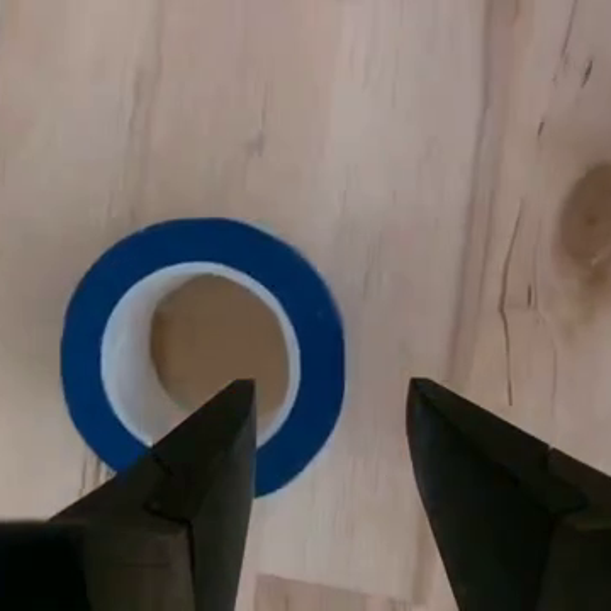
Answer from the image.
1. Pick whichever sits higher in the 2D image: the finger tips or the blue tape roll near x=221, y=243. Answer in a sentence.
In the 2D image, the blue tape roll near x=221, y=243 appears higher than the finger tips.
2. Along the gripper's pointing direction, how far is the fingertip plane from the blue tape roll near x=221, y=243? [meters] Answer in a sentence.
The blue tape roll near x=221, y=243 is 0.016 metres ahead.
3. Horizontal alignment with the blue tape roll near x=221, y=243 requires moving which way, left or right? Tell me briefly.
Left, that's it.
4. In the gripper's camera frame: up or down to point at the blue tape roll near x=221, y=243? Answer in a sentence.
The answer is up.
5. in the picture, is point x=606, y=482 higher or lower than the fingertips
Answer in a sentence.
Point x=606, y=482 is lower in the picture.
